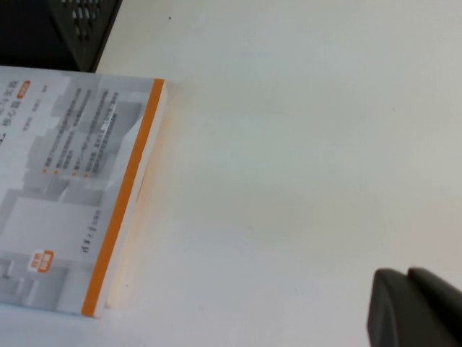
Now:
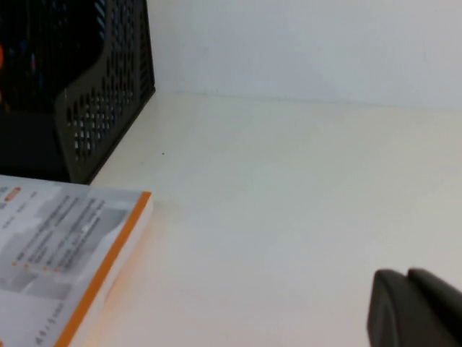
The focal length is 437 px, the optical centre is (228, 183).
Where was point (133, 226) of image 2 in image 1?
[152, 122]
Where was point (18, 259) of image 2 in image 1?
[47, 166]
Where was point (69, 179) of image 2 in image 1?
[76, 65]
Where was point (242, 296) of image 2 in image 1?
[264, 185]
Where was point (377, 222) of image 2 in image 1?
[402, 94]
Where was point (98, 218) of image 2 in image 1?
[115, 114]
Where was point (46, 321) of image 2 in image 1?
[87, 229]
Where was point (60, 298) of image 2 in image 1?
[95, 205]
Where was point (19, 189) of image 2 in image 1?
[29, 82]
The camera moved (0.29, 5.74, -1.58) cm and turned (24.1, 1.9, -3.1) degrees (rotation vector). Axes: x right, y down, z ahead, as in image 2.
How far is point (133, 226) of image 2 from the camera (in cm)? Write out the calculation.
Match in image 1: (152, 122)
Lens distortion: small
Corrected for the turn = (152, 122) rotated by (-24.1, -1.9, 3.1) degrees = (133, 305)
Shift in y = 305 − 226 = 79 px
Pixels from centre = 305 − 183 = 122 px
Depth = (focal length × move down − pixels from centre × move ahead) / shift = (437 × 5.74 − 122 × (-1.58)) / 79 = (2508.38 − (-192.76)) / 79 = 2701.14 / 79 = 34.2 cm
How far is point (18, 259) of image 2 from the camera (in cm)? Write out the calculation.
Match in image 1: (47, 166)
Lens distortion: small
Corrected for the turn = (47, 166) rotated by (-24.1, -1.9, 3.1) degrees = (12, 348)
Shift in y = 348 − 259 = 89 px
Pixels from centre = 348 − 183 = 165 px
Depth = (focal length × move down − pixels from centre × move ahead) / shift = (437 × 5.74 − 165 × (-1.58)) / 89 = (2508.38 − (-260.7)) / 89 = 2769.08 / 89 = 31.1 cm
